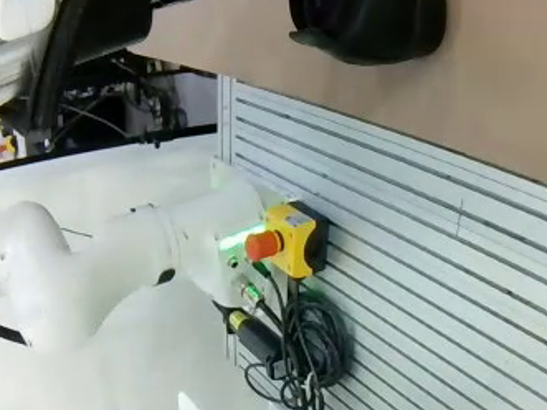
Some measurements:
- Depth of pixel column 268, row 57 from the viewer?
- 595 mm
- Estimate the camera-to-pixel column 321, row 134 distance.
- 783 mm
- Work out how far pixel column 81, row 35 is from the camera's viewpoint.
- 323 mm
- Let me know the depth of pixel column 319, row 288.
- 851 mm
